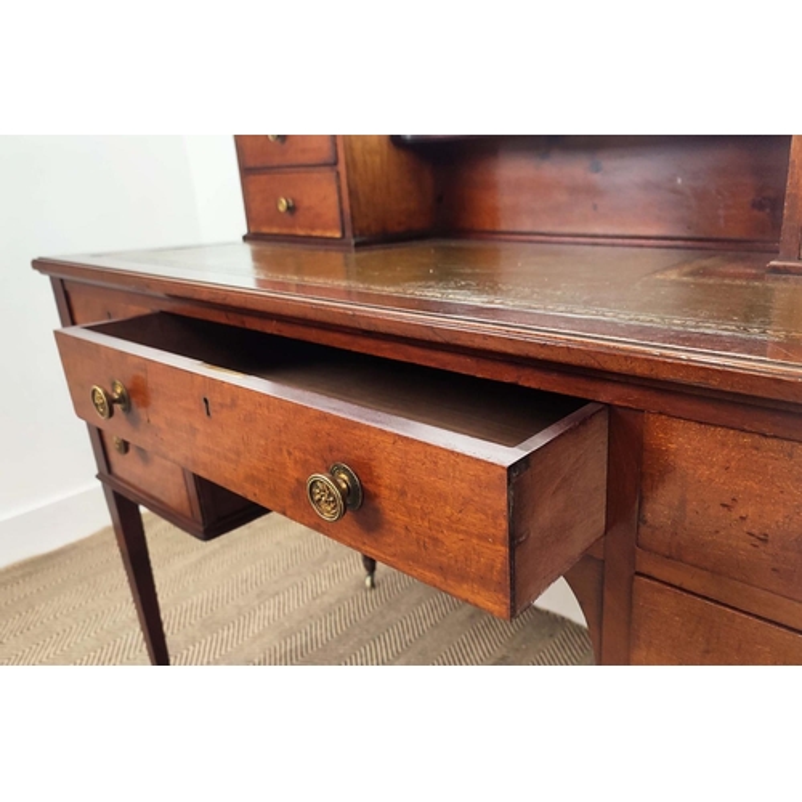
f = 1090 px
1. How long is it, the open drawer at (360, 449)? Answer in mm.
about 475 millimeters
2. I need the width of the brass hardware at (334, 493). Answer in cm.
about 3.7 centimeters
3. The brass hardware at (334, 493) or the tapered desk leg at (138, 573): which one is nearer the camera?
the brass hardware
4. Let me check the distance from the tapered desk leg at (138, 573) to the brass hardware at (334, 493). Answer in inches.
about 24.8 inches
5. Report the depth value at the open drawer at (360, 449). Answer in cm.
about 87.8 centimeters
